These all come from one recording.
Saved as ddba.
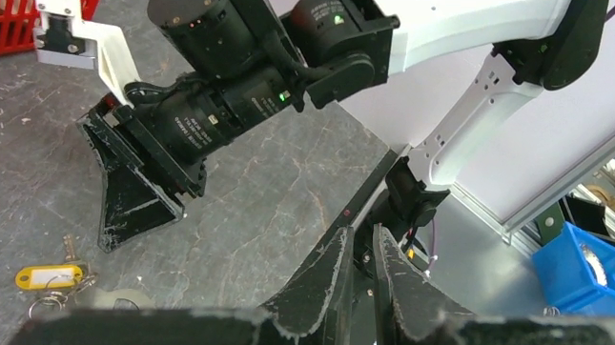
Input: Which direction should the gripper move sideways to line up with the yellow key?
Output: left
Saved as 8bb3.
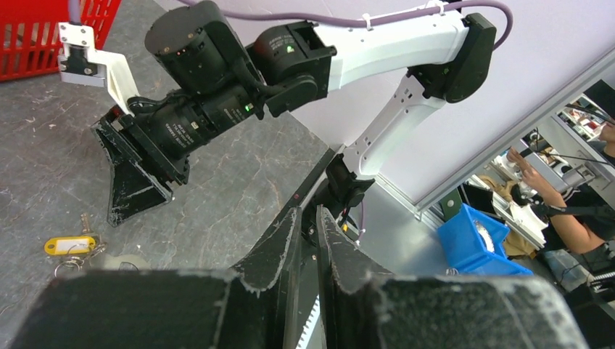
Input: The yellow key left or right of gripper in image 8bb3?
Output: left
